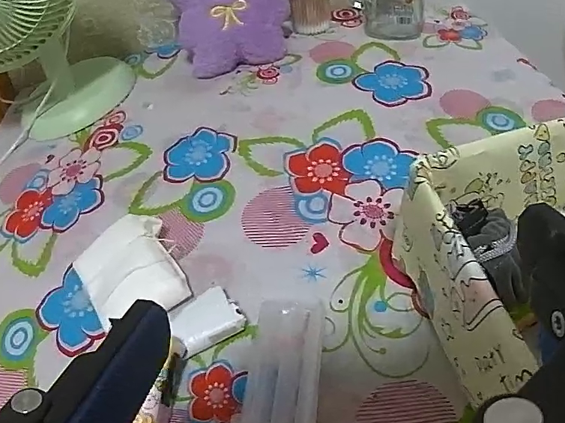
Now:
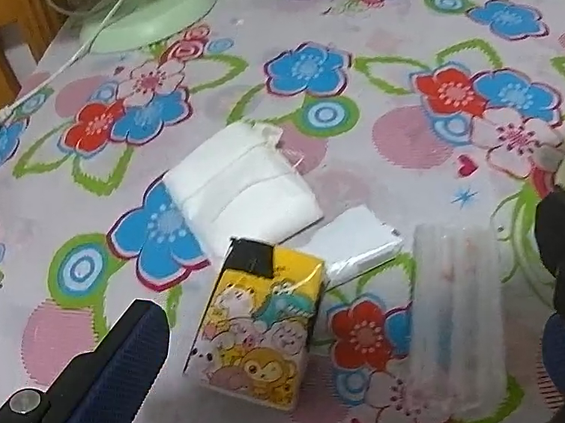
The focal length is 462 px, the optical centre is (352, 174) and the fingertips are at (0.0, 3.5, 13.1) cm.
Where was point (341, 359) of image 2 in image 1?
[196, 412]
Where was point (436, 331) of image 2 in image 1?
[264, 393]
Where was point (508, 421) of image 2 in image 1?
out of view
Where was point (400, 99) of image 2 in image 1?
[271, 181]
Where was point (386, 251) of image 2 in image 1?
[231, 326]
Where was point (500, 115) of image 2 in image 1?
[361, 189]
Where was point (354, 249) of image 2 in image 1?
[206, 325]
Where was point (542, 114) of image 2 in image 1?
[402, 183]
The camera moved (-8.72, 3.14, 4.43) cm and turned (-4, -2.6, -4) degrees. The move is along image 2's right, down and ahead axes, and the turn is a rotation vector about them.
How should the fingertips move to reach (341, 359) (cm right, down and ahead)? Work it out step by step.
In image 1: (196, 412)
Lens distortion: too large to triangulate
Depth ≈ 21.2 cm
Right of the camera ≈ -0.6 cm
Down from the camera ≈ 9.0 cm
Offset = (right, down, depth) - fingertips = (-0.6, 9.0, 21.2) - (0.0, 3.5, 13.1) = (-0.6, 5.5, 8.1) cm
Would closing now pinch that exact spot? no
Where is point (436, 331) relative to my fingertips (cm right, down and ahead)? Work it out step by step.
In image 1: (264, 393)
Lens distortion: too large to triangulate
Depth ≈ 21.8 cm
Right of the camera ≈ 4.2 cm
Down from the camera ≈ 7.8 cm
Offset = (right, down, depth) - fingertips = (4.2, 7.8, 21.8) - (0.0, 3.5, 13.1) = (4.2, 4.3, 8.7) cm
Would closing now pinch that exact spot? no
